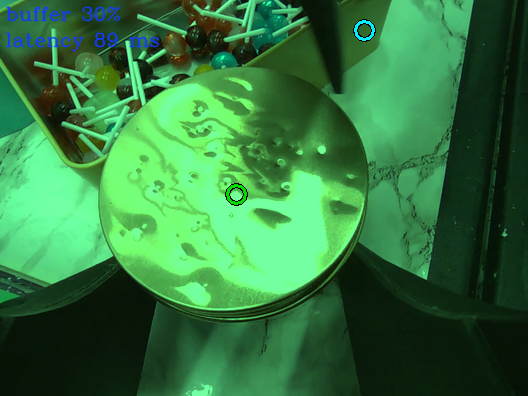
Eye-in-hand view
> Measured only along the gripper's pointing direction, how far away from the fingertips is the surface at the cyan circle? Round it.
10 centimetres.
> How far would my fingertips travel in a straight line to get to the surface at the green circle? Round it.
6 centimetres.
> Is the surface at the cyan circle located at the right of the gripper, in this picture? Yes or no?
Yes.
